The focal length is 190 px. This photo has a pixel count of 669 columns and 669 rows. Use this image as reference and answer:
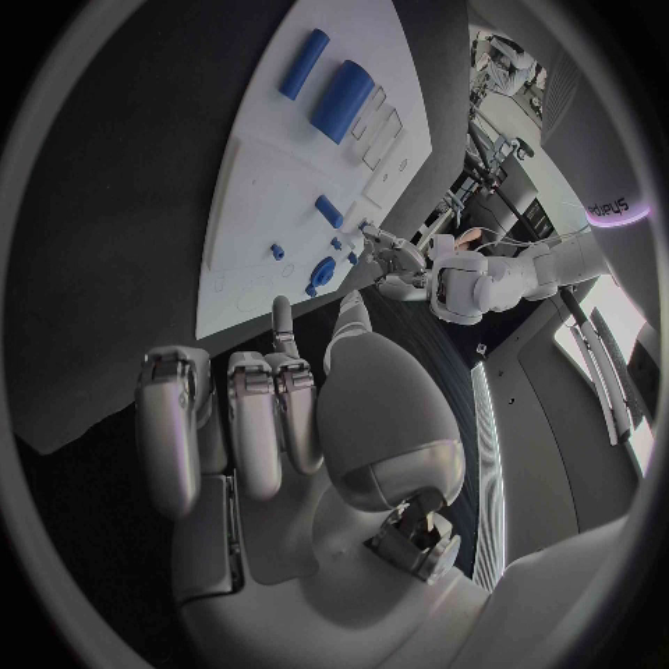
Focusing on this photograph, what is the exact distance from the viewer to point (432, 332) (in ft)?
7.223

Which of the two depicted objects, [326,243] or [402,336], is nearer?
[326,243]

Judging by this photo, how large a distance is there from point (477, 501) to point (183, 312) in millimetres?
2484

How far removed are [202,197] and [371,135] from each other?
19.1cm

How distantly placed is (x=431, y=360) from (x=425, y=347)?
0.410 ft

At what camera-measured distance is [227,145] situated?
105 mm

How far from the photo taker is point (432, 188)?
495mm

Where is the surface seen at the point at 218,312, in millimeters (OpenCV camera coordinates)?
(-154, -23, 231)

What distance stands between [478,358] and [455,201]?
239.4cm

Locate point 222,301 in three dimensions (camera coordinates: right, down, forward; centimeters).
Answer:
(-14.2, -3.4, 22.3)

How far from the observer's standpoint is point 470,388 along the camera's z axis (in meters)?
2.380

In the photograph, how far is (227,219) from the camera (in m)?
0.139

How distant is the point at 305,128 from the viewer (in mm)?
136

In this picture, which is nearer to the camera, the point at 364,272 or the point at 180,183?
the point at 180,183

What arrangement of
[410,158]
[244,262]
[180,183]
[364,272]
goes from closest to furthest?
[180,183], [244,262], [410,158], [364,272]

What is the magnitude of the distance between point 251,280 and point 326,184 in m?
0.141

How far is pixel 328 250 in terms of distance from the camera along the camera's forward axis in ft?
1.107

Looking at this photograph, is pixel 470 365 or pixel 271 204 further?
pixel 470 365

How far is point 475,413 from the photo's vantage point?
2.051m

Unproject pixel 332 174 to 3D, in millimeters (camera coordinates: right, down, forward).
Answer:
(3, -160, 203)

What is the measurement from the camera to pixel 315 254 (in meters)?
0.314

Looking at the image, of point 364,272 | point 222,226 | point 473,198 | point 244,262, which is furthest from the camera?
point 473,198

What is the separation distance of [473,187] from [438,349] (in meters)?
1.512
